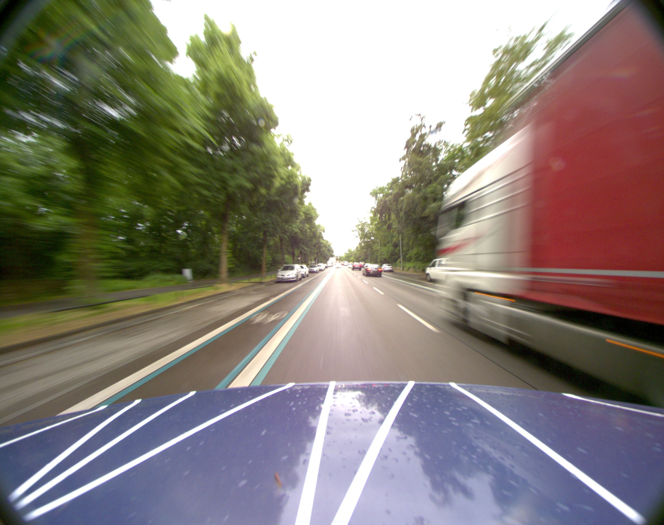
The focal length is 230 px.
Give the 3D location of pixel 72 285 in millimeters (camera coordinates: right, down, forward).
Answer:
(-12070, 949, 10769)

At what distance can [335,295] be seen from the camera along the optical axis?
1182 cm

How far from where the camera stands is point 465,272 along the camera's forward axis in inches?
195

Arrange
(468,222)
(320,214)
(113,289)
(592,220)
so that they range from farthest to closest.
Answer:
(320,214) > (113,289) > (468,222) > (592,220)

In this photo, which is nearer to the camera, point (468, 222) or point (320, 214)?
point (468, 222)

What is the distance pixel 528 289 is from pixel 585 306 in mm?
576

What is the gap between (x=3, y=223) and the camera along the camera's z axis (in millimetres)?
8649

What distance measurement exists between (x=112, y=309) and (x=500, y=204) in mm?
10764

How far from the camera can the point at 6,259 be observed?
29.1 feet

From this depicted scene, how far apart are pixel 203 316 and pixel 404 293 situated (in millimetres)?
9024

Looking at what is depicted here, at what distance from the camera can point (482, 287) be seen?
4.28 meters

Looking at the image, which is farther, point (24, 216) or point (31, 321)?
point (24, 216)

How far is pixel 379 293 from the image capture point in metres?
12.0

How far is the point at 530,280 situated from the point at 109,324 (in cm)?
931

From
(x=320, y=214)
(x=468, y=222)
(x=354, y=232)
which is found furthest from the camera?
(x=354, y=232)

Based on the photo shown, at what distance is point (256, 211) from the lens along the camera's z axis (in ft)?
67.3

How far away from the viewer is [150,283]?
15591 mm

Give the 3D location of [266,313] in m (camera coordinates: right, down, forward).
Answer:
(-2.29, 1.68, 8.05)

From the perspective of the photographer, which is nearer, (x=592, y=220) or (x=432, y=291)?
(x=592, y=220)

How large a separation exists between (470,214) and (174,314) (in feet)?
30.5

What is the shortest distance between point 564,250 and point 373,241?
74.3 m

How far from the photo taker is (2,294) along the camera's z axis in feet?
27.9

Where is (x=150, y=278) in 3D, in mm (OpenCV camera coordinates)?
(-12784, 930, 16337)
